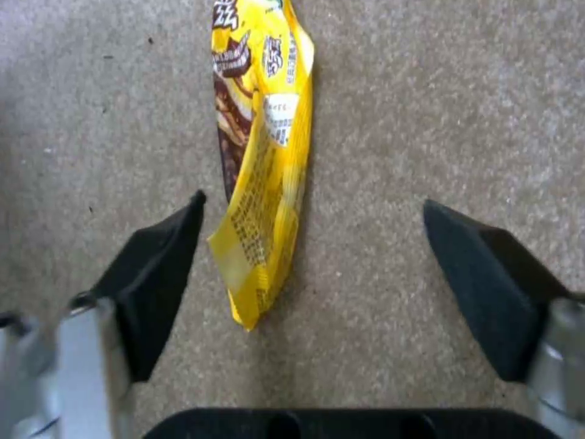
true distance the spot at pixel x=500, y=78 to the wrapper located at x=262, y=165: 15.5 centimetres
farther of the spot at pixel x=57, y=142 and the spot at pixel x=565, y=192: the spot at pixel x=57, y=142
distance from camera to the wrapper located at x=262, y=165: 14.2 centimetres
distance from camera to the spot at pixel x=500, y=78: 18.1 centimetres
